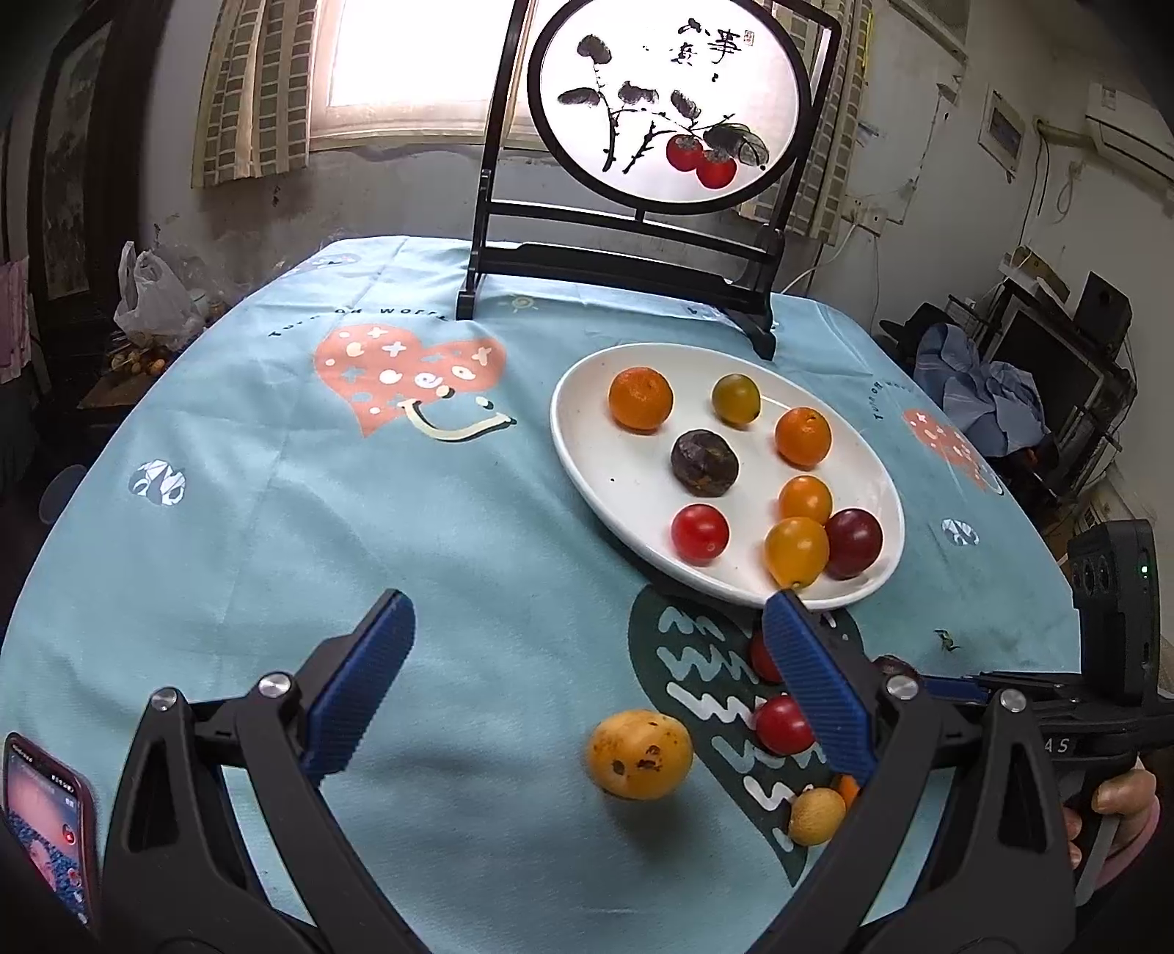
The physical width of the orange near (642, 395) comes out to 4.4 cm.
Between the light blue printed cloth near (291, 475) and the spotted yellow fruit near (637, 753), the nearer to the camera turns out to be the spotted yellow fruit.
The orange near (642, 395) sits 29.5 cm from the camera.
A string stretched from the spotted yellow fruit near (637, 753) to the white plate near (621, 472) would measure 17.4 cm.
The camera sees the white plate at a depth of 27.8 cm.
